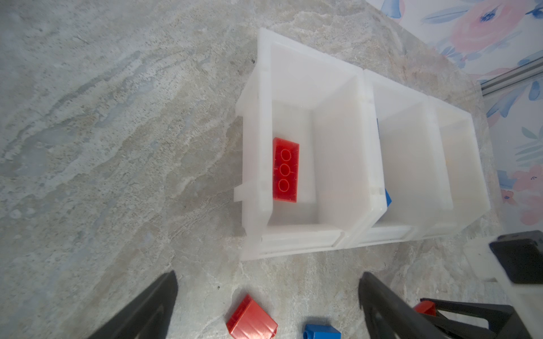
In the depth comparison of point x=114, y=202 and point x=271, y=297, the closer one is point x=114, y=202.
Of point x=329, y=254 and point x=97, y=172, the camera is farther from point x=329, y=254.
The straight-line distance between point x=164, y=131 and point x=208, y=200 is 0.077 m.
From where the picture was taken, point x=351, y=92 is about 0.206 m away.
Point x=164, y=131 has a depth from the camera of 0.188 m.
The distance from the camera to point x=208, y=200 comes out to 0.195 m.
